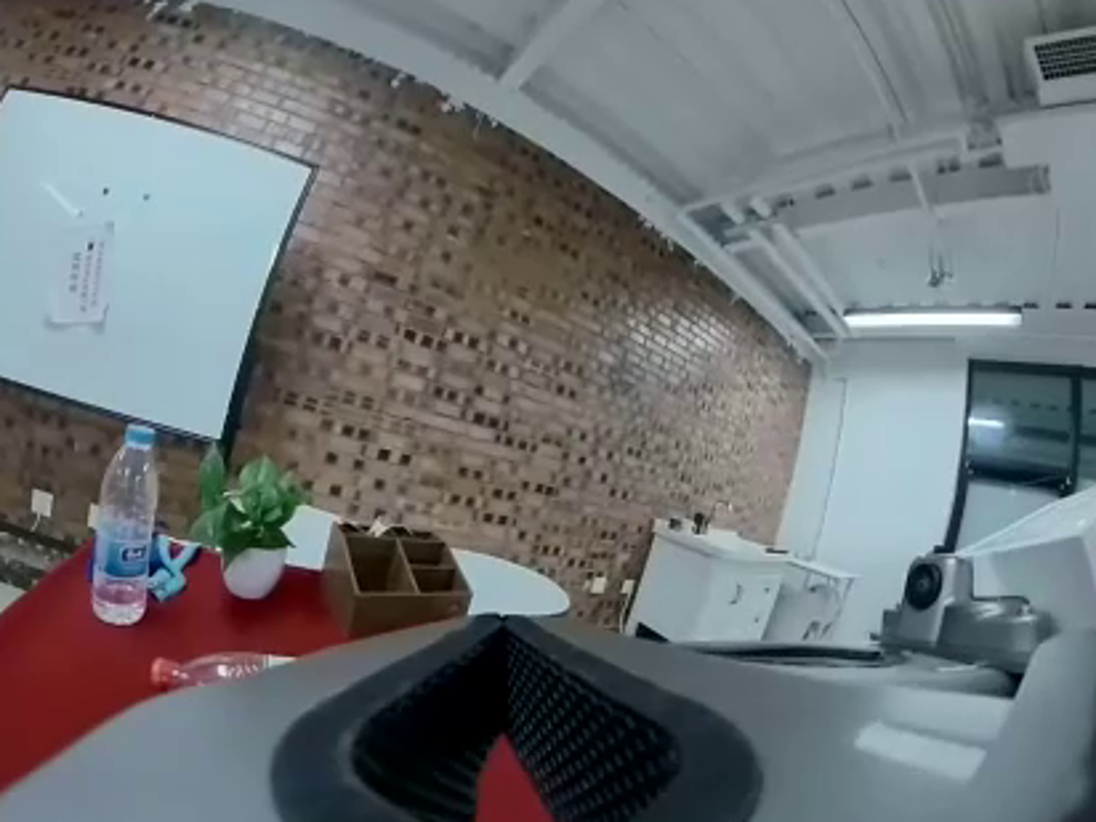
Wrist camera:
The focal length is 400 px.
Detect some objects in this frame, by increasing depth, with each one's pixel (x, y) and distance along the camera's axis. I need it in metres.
1. potted green plant: [246, 520], 0.480 m
2. blue plastic object: [168, 557], 0.483 m
3. brown wooden organizer box: [381, 583], 0.627 m
4. white round table: [498, 586], 1.409 m
5. white cabinet: [692, 586], 2.008 m

